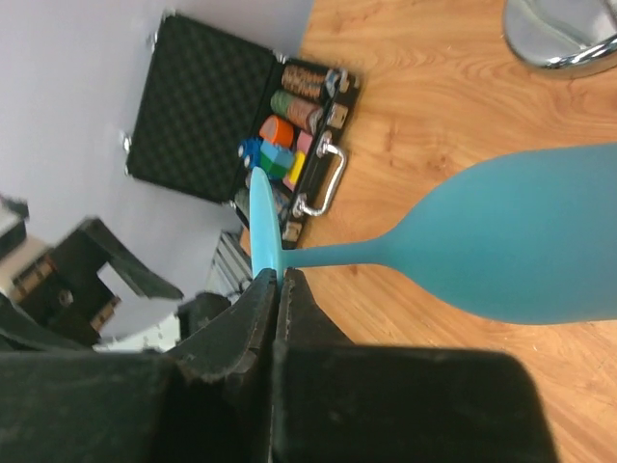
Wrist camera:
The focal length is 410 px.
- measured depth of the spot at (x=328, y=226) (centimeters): 59.8
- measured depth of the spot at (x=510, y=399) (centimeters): 3.2
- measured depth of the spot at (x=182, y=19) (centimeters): 67.1
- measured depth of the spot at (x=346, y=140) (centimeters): 59.0
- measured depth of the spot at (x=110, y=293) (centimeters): 43.1
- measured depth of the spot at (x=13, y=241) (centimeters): 35.4
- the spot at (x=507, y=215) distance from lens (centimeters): 15.9
